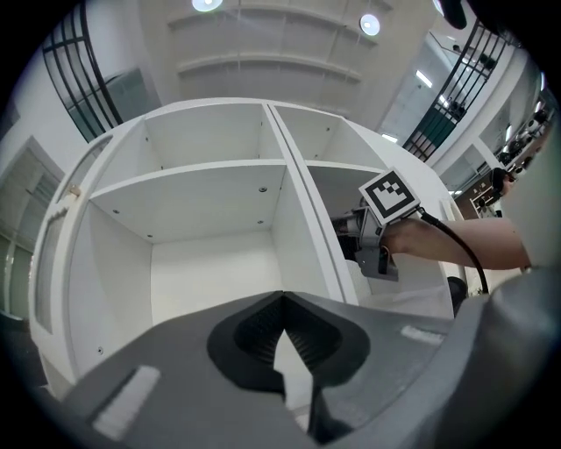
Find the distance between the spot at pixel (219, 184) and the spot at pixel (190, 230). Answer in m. 0.179
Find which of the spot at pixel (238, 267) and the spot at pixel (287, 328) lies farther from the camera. spot at pixel (238, 267)
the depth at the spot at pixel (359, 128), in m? 0.995
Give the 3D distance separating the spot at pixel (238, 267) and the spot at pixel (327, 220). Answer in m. 0.272
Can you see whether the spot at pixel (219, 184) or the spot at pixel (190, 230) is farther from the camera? spot at pixel (190, 230)
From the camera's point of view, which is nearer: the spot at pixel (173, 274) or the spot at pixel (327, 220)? spot at pixel (327, 220)
